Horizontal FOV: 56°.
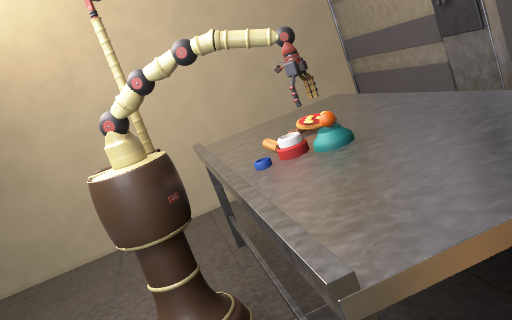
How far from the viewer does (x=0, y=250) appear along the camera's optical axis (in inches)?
174.43

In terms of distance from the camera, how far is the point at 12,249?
4452mm

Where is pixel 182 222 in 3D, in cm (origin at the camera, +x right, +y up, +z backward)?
(-32.0, -27.2, -210.3)

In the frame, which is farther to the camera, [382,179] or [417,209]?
[382,179]

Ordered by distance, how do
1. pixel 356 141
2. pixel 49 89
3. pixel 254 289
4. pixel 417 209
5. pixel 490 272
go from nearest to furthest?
1. pixel 417 209
2. pixel 356 141
3. pixel 490 272
4. pixel 254 289
5. pixel 49 89

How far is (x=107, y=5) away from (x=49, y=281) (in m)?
2.591

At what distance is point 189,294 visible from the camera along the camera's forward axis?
2159 millimetres

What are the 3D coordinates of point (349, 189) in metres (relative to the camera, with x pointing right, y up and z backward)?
(0.283, -0.089, -1.464)

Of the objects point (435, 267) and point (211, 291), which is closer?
point (435, 267)

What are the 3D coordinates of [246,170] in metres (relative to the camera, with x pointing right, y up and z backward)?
(-0.044, -0.049, -2.239)

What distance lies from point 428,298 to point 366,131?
0.791 m

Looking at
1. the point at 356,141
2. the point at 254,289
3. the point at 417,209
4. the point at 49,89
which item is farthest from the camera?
the point at 49,89

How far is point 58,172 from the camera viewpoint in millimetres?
4458

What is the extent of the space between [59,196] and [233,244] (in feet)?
6.124

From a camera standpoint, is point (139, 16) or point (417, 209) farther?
point (139, 16)

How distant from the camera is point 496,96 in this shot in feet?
6.209

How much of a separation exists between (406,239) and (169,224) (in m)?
1.233

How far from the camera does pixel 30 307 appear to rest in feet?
13.022

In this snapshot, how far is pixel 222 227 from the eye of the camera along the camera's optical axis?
4.167m

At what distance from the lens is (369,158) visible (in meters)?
1.704

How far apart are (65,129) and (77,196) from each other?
63.2 centimetres

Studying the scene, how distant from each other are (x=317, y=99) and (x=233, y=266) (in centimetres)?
226.0

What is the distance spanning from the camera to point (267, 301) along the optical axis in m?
2.640
